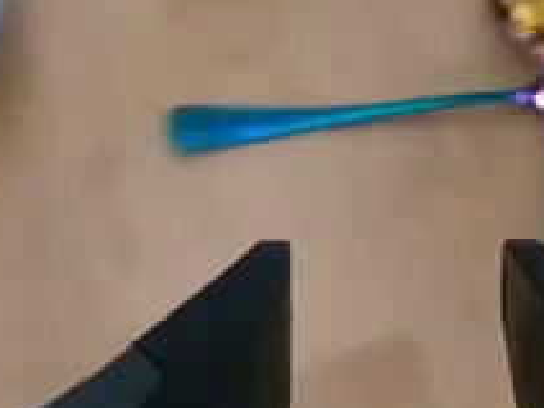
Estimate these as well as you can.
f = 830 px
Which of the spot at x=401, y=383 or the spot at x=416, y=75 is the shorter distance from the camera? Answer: Looks like the spot at x=401, y=383.
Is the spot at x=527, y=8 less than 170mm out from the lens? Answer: Nope
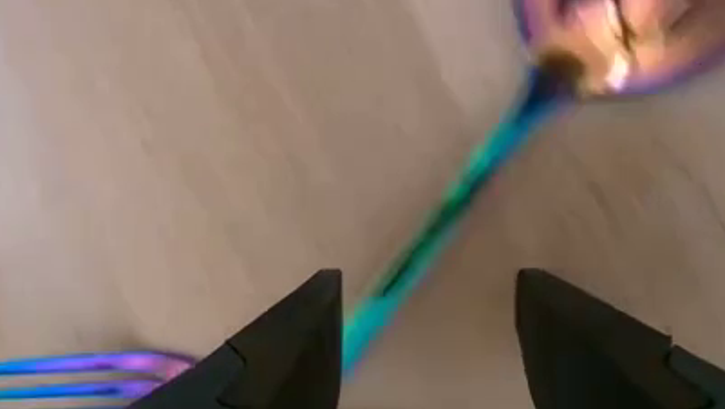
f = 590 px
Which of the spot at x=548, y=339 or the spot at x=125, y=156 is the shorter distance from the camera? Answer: Looks like the spot at x=548, y=339.
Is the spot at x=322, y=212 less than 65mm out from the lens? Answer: Nope
